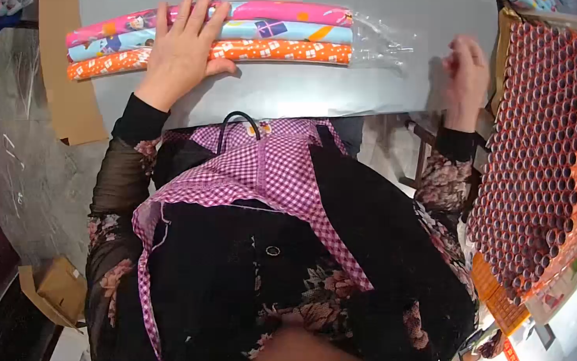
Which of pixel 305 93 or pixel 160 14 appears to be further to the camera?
pixel 305 93

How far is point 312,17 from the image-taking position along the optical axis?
281mm

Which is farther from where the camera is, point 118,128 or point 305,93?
point 305,93

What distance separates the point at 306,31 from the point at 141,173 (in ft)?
0.991

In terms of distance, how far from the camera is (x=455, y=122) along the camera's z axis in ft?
0.947

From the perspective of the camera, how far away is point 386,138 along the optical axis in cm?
96.3

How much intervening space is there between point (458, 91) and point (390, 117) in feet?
2.290

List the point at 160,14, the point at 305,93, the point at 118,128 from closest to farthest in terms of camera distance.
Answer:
1. the point at 160,14
2. the point at 118,128
3. the point at 305,93

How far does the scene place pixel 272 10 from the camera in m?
0.270

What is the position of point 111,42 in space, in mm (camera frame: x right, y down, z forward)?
(-261, -201, 242)

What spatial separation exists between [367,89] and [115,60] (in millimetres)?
411

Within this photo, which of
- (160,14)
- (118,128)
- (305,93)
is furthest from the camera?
(305,93)

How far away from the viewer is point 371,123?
36.80 inches

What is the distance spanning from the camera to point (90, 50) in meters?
0.236

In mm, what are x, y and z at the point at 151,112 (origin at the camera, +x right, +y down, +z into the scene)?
(-184, -89, 279)

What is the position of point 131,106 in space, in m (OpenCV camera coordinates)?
(-0.210, -0.096, 0.263)

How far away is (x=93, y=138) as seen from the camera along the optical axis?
323 mm

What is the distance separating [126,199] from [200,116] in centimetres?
17.1

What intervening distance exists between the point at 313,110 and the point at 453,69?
0.244 m

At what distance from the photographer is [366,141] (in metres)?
0.963

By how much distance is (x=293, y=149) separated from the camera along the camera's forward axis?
0.863 ft

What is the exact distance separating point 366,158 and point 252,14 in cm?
81.5

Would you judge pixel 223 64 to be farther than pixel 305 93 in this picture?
No
